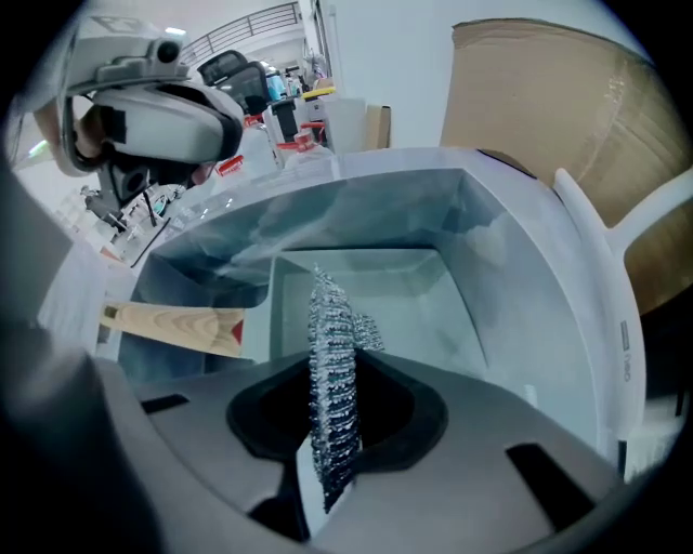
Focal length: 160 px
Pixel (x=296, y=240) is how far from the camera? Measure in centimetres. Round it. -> About 16 centimeters.
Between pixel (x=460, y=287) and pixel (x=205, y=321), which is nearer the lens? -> Pixel (x=205, y=321).
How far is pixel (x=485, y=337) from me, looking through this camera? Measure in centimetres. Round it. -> About 13 centimeters.
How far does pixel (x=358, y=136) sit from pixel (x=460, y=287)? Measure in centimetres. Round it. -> About 91 centimeters.
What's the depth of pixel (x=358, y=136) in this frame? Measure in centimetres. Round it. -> About 71 centimeters.
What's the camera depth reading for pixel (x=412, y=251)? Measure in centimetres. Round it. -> About 19 centimeters.
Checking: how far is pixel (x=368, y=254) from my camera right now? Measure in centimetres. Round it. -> About 18 centimeters.
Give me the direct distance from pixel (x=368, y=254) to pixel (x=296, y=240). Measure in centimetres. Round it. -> About 8 centimeters.
